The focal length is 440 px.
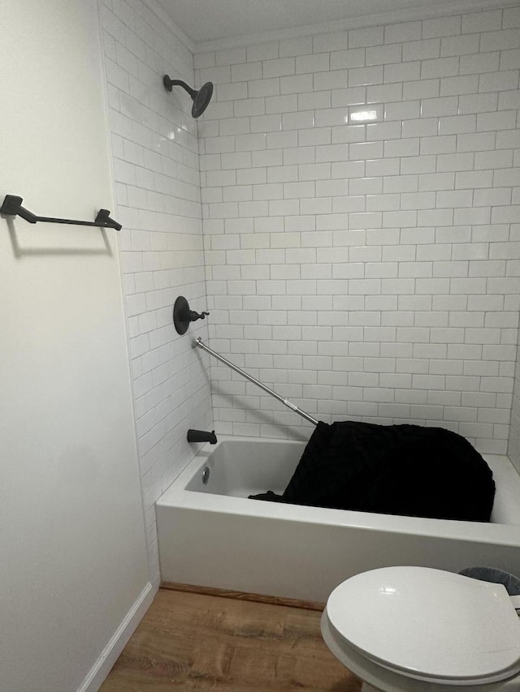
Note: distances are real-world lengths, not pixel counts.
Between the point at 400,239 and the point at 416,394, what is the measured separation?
0.82m

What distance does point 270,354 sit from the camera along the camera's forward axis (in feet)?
8.18

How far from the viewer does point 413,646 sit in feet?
3.81

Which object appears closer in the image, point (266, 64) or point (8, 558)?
point (8, 558)

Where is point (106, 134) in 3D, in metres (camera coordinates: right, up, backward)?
(-0.54, 0.75, -1.54)

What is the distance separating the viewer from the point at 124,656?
5.54 feet

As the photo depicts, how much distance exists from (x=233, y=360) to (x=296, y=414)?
485mm

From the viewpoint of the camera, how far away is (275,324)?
2.45 meters

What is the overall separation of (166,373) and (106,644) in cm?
107

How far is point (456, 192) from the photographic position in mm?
2100

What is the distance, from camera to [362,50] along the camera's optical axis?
6.84 ft

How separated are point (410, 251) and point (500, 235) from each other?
0.41 m

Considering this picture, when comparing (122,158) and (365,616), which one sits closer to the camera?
(365,616)

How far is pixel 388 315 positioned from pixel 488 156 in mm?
864

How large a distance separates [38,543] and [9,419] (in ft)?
1.29

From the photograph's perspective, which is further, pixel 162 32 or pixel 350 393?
pixel 350 393

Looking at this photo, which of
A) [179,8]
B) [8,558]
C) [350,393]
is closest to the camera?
[8,558]

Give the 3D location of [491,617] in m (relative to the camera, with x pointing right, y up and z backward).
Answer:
(0.66, -0.77, -1.23)

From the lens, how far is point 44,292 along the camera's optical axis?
1.26m

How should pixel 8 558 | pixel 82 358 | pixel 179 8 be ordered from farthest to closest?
pixel 179 8
pixel 82 358
pixel 8 558

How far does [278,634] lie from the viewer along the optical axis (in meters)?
1.79

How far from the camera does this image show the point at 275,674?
161 centimetres

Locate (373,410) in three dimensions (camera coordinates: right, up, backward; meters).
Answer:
(0.63, -0.35, -2.41)
